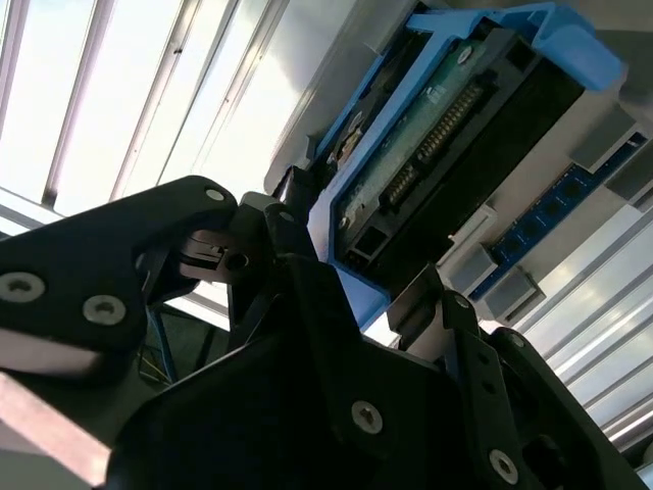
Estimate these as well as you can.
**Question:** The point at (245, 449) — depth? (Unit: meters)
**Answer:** 0.061

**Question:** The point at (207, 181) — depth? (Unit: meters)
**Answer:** 0.113

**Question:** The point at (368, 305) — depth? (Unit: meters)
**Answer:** 0.113

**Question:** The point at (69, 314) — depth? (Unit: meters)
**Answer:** 0.063

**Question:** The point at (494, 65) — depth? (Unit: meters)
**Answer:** 0.088

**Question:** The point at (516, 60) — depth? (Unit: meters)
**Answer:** 0.087

